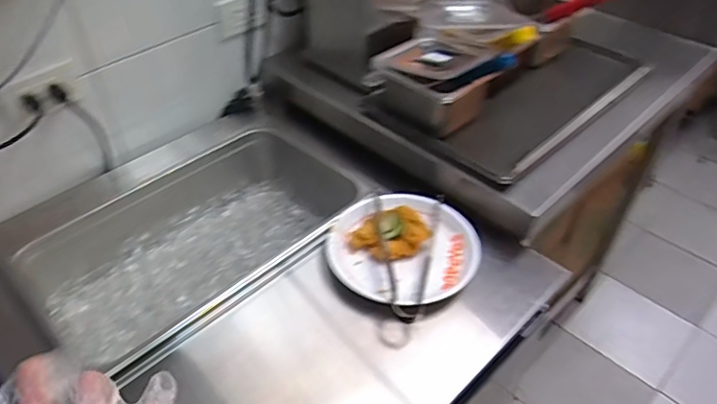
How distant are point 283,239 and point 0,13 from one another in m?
0.546

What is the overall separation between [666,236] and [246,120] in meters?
1.517

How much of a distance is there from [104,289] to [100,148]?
245 mm

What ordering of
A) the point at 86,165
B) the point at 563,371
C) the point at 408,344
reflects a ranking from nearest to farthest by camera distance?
the point at 408,344, the point at 86,165, the point at 563,371

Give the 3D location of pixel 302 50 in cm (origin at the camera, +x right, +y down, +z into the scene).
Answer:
(-11.2, -30.1, 108.1)

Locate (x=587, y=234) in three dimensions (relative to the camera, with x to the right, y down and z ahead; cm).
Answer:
(51.5, 7.4, 124.4)

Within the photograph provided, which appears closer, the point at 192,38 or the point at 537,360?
the point at 192,38

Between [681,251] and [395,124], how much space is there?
140.7 cm

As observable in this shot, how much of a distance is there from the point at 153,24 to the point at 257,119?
287mm

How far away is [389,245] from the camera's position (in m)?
0.809

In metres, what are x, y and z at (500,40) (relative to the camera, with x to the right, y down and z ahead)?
(0.232, -0.263, 0.896)

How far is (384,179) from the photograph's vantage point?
1050mm

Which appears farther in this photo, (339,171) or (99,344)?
(339,171)

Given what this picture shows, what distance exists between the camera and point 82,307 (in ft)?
2.880

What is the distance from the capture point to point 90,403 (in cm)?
32.2

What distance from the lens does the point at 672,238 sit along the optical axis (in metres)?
1.890

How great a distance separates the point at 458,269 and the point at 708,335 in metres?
1.319

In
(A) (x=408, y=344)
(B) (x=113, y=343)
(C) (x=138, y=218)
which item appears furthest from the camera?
(C) (x=138, y=218)

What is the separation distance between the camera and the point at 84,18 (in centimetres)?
82.5

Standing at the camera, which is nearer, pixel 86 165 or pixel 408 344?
pixel 408 344

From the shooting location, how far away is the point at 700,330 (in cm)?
170.2

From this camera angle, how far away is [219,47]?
102.9cm

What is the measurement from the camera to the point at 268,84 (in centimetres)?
110.3
